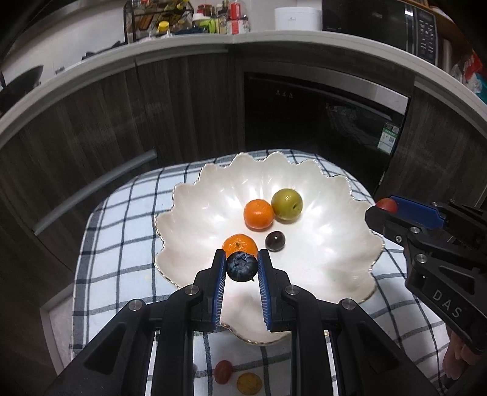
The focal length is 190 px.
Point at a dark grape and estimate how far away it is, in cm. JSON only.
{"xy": [275, 241], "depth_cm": 23.9}
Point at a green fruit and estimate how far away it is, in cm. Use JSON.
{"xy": [287, 203], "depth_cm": 26.1}
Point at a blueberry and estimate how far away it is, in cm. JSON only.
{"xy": [241, 267], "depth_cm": 11.2}
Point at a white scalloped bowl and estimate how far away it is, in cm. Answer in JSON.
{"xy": [320, 274], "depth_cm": 21.7}
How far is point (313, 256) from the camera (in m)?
0.241
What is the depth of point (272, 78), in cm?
53.1
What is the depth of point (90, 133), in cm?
39.3
